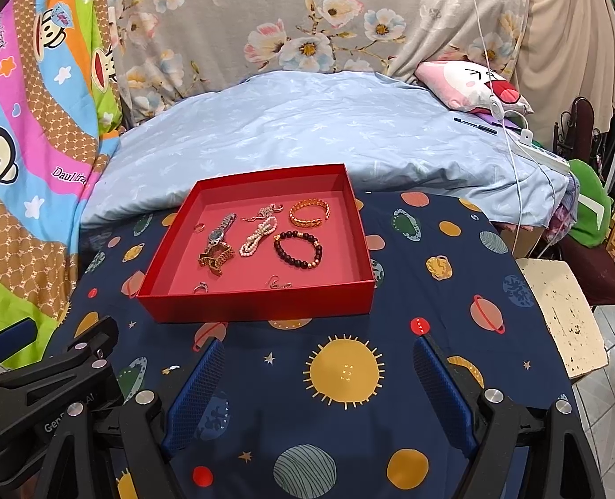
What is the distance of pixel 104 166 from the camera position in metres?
0.577

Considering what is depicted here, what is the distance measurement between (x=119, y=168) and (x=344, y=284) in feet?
2.184

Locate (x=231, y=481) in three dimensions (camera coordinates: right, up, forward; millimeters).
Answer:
(-64, -183, 154)

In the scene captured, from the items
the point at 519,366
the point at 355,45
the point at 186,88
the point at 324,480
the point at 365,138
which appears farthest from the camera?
the point at 186,88

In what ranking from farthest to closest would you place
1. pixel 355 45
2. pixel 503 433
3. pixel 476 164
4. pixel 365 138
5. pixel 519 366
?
1. pixel 355 45
2. pixel 365 138
3. pixel 476 164
4. pixel 519 366
5. pixel 503 433

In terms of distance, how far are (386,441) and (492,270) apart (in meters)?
0.246

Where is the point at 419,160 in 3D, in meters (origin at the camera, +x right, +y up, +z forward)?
(0.197, 0.162, 0.444)

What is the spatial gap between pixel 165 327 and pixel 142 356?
0.044m

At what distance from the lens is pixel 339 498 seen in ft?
0.461

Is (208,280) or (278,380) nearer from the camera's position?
(278,380)

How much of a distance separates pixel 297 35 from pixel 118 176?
84.9cm

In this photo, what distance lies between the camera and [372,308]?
269 mm

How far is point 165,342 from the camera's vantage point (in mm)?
256

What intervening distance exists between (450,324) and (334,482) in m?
0.186

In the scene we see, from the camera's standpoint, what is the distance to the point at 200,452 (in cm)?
17.2

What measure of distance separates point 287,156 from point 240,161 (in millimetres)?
87

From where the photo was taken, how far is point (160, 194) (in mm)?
431

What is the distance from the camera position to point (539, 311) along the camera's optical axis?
236 millimetres

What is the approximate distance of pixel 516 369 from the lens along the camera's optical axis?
193mm

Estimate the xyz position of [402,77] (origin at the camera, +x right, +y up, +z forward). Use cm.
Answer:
(38.7, 73.7, 94.9)

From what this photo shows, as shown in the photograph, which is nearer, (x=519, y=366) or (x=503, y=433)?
(x=503, y=433)

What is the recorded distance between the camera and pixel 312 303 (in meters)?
0.248

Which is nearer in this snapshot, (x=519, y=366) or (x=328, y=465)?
(x=328, y=465)
